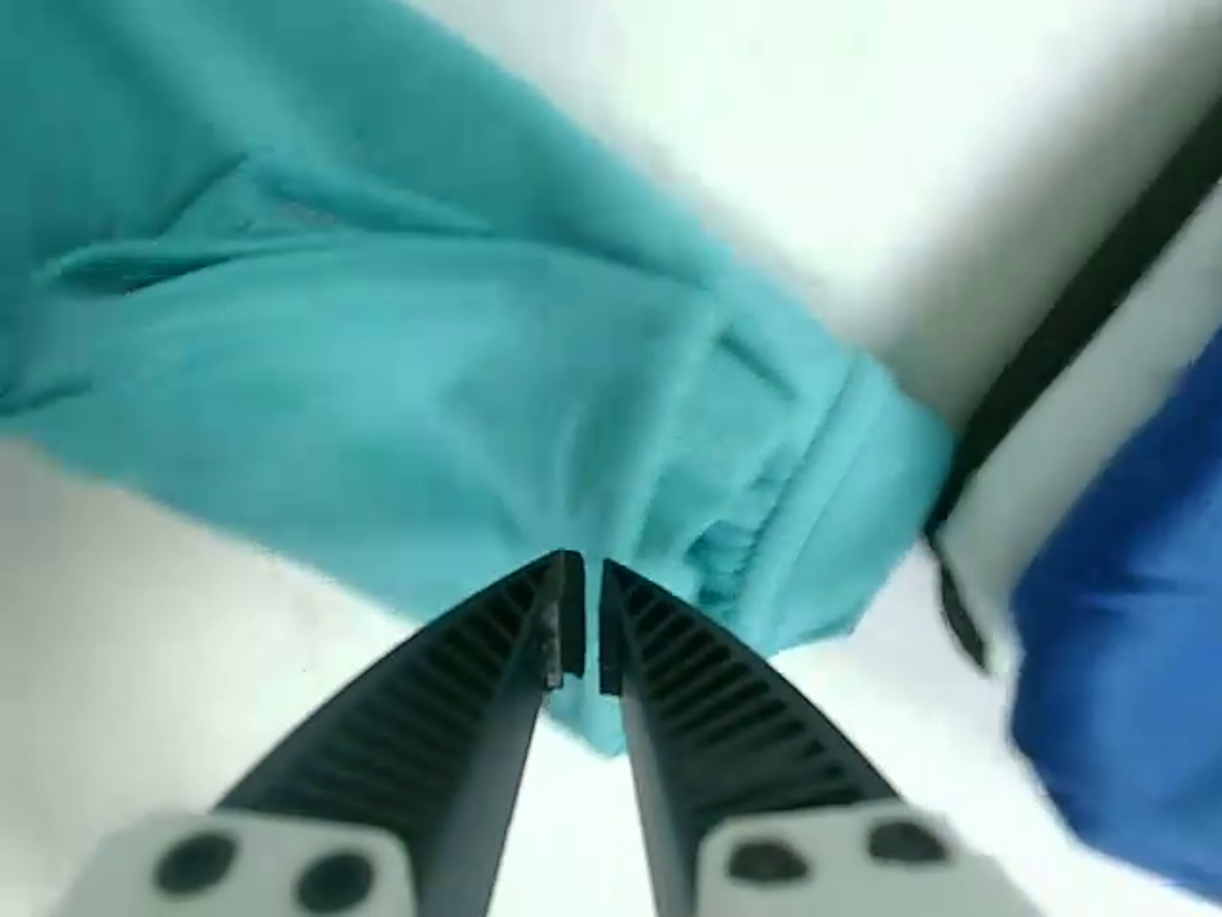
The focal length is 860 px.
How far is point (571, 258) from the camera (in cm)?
15.7
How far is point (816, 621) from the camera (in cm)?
17.1
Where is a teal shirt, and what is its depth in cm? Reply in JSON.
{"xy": [434, 386], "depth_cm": 16.6}
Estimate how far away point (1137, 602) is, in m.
0.123
